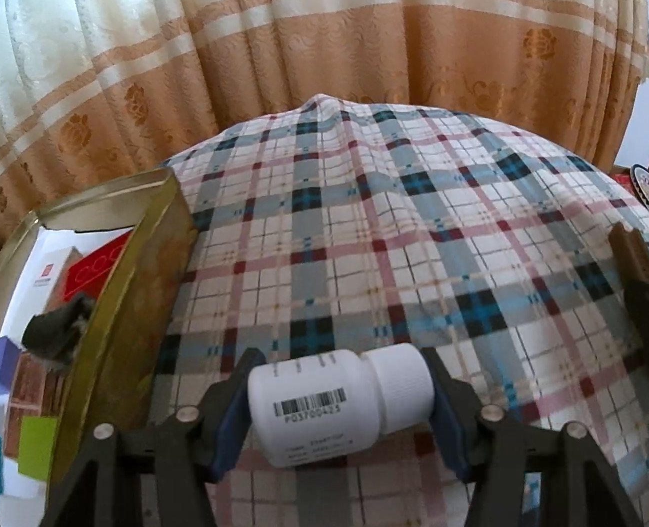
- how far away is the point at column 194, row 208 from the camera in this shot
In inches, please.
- About 8.9 in.
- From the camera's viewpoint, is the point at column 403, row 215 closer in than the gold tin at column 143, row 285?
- No.
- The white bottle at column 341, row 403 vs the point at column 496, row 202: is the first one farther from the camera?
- No.
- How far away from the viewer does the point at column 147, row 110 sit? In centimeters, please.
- Depth: 43.2 cm.
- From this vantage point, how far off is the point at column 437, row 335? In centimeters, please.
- The camera is 12.7 cm from the point at column 437, row 335.
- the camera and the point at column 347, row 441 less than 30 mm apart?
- No.
